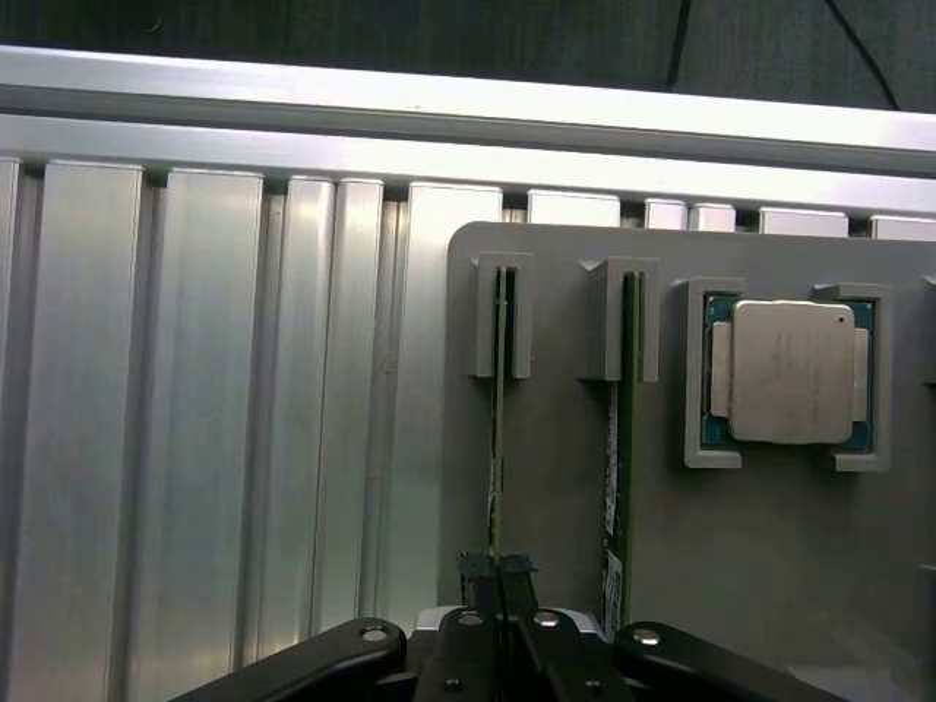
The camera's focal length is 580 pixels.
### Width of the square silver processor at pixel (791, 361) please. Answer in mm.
39 mm

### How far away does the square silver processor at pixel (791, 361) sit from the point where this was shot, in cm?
17.3 cm

